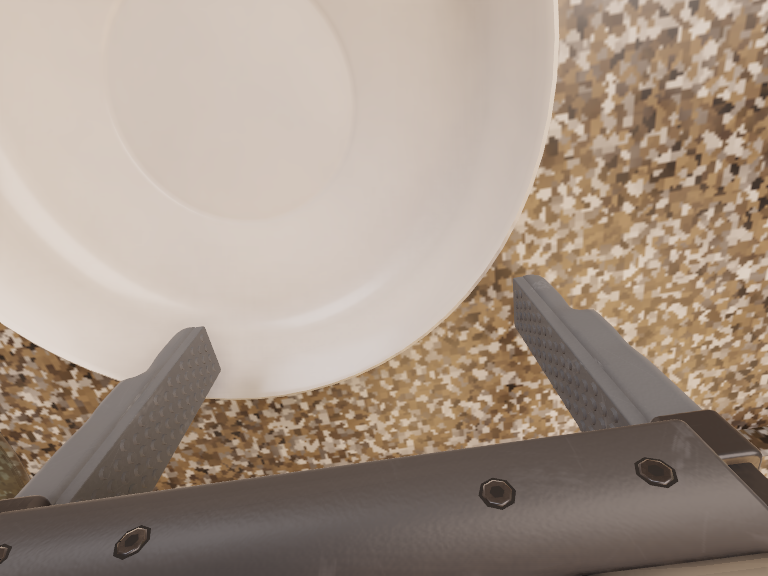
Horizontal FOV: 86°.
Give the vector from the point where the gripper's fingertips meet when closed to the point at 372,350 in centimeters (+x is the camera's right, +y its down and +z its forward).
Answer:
(0.4, 1.1, 1.3)

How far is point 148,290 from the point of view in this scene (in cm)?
18.1

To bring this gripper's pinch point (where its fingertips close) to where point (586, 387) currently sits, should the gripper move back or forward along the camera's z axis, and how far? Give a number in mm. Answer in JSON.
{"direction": "back", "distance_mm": 56}

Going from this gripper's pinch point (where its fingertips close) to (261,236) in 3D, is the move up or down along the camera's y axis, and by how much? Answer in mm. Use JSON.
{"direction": "up", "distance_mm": 36}

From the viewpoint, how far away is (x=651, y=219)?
0.635ft

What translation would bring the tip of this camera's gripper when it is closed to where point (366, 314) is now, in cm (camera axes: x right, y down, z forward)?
(0.1, -0.3, 2.3)

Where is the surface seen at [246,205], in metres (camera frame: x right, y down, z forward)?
(-0.059, -0.036, 0.179)

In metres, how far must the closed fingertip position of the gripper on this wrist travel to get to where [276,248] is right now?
0.059

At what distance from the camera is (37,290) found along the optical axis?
0.160 metres

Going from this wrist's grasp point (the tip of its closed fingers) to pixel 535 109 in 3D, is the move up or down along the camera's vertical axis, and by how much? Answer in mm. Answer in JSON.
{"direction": "up", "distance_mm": 69}

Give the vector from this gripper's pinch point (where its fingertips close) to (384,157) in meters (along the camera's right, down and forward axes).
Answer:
(0.009, -0.067, 0.016)

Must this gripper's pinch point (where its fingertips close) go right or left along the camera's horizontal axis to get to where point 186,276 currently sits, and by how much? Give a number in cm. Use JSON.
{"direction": "left", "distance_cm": 7.9}

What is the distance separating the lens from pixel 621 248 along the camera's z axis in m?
0.199

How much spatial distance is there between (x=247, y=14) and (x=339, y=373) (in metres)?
0.138

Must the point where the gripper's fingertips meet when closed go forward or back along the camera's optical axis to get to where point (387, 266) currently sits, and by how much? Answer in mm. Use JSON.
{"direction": "forward", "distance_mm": 26}

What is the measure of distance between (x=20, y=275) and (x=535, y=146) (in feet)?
0.631

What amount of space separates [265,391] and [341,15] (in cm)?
14.5

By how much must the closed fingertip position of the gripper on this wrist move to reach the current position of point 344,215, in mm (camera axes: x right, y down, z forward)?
(-9, -45, 26)

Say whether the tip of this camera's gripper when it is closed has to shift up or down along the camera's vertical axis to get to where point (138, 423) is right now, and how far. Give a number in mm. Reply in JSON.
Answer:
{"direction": "down", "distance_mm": 21}

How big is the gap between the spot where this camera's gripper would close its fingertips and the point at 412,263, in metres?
0.037
